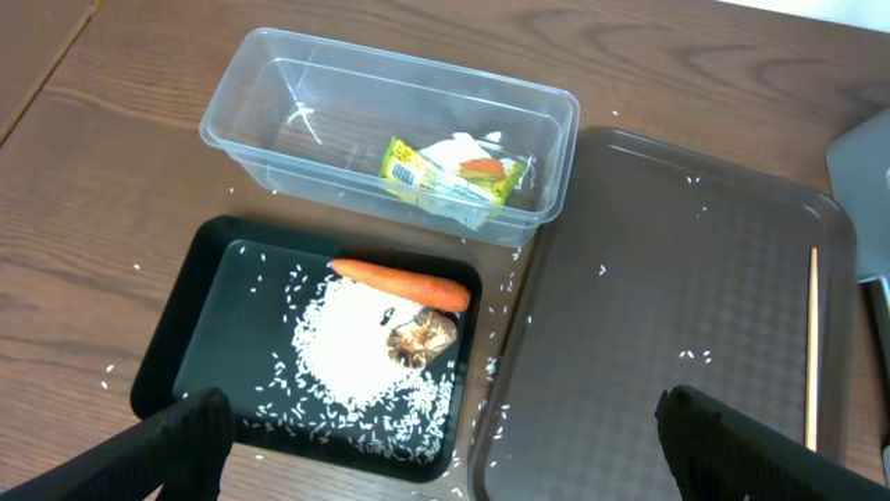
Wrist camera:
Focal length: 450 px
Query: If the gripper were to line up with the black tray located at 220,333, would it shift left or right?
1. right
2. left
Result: 2.
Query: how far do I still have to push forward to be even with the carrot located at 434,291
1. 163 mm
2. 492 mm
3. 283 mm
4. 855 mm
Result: 3.
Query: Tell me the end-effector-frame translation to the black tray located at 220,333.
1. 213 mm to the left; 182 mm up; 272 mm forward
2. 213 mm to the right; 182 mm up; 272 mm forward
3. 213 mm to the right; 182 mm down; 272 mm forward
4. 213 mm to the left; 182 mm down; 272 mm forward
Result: 4.
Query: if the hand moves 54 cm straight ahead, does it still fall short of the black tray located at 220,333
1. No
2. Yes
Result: 1.
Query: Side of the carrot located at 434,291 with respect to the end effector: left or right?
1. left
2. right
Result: 1.
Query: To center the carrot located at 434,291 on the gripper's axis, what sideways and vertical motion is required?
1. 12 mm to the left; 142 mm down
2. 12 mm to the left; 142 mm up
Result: 1.
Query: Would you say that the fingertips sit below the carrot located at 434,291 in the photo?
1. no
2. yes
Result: 2.
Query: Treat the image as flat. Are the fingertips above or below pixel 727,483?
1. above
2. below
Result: 1.
